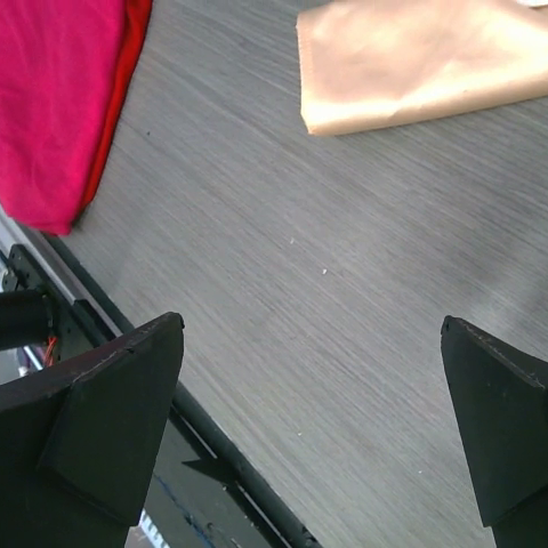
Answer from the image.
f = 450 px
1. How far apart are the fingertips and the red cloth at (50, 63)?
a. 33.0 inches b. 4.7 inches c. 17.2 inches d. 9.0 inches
c
